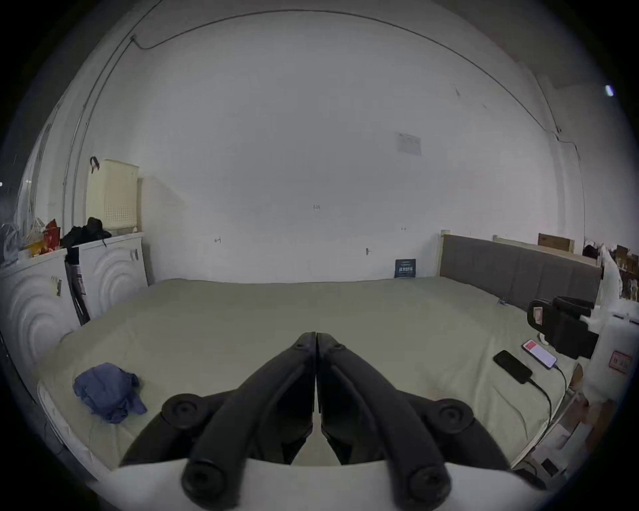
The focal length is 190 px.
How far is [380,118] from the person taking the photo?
1.049 m

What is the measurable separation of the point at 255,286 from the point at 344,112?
126.3cm

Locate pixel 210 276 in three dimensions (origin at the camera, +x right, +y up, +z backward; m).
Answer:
(-0.728, -0.134, -1.117)

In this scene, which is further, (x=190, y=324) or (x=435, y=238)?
(x=435, y=238)

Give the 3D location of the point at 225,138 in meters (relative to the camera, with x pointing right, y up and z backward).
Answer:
(-0.615, 0.771, -0.972)

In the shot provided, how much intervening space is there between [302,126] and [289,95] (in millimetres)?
285

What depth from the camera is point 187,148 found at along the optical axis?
0.945 meters

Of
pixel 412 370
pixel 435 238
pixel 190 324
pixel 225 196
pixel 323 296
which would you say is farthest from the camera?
pixel 435 238

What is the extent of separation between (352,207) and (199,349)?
1.071m

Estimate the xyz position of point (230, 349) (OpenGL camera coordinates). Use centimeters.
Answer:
(-26.6, -27.6, -47.5)

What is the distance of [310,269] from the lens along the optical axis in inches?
46.35

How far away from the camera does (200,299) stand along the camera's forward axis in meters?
0.796

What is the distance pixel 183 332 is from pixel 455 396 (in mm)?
821

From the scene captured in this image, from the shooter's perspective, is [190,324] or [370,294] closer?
[190,324]

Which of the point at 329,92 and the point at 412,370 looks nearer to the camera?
the point at 412,370

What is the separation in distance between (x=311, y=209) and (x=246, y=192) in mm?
420

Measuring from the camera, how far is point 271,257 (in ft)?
3.738

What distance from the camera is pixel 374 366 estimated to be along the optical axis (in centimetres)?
43.1

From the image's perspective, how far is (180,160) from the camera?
0.954m

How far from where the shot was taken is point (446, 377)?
344 mm

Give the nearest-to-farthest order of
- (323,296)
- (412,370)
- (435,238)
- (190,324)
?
(412,370), (190,324), (323,296), (435,238)

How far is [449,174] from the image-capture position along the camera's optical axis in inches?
46.01

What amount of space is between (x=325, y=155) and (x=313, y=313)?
3.029 feet
